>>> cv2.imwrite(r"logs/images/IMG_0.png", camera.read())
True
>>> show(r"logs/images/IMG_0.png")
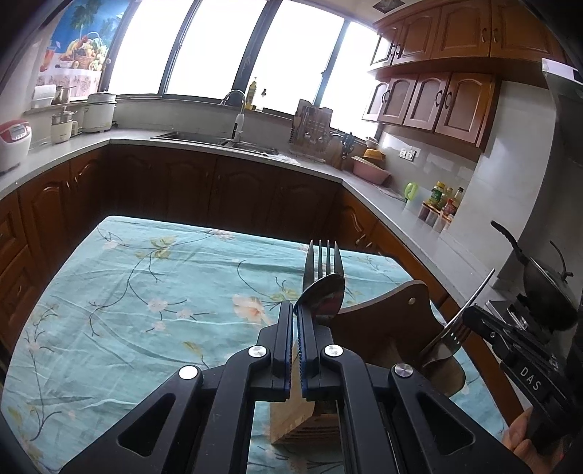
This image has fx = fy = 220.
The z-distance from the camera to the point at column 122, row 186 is 951mm.
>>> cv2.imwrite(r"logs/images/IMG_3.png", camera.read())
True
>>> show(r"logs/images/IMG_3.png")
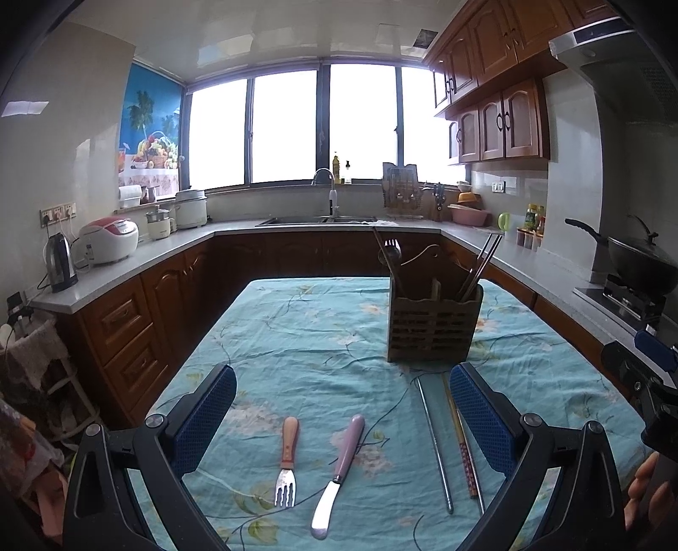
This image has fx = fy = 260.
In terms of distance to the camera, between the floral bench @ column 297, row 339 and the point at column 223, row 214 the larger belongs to the point at column 223, row 214.
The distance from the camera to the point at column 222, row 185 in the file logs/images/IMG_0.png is 1023mm.
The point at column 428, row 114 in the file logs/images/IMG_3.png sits 1665mm from the camera.
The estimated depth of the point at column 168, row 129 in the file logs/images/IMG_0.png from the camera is 1352mm.
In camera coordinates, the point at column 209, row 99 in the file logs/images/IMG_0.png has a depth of 1315mm.
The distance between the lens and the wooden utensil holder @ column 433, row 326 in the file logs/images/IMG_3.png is 399mm.
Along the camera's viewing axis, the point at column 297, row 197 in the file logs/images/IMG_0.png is 1097mm out.
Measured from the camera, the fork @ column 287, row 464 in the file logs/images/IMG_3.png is 258mm away.
